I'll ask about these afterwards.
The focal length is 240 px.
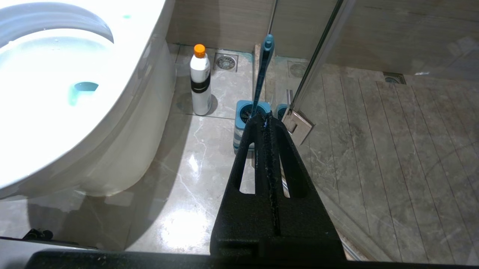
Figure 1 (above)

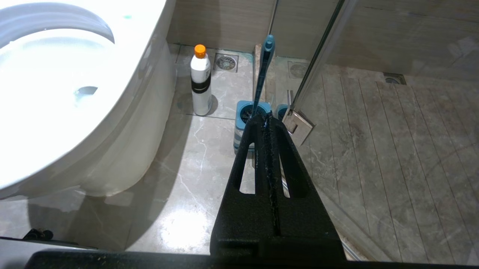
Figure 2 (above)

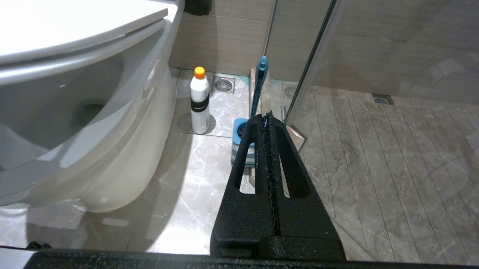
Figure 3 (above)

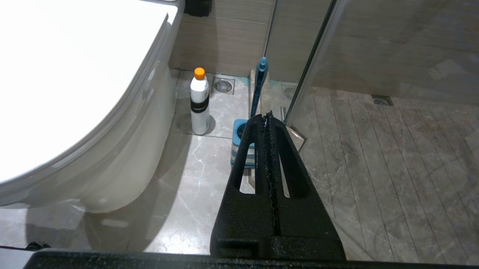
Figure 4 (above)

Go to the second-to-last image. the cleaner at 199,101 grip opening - 6.1 cm
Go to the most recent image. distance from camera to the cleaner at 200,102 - 78.0 cm
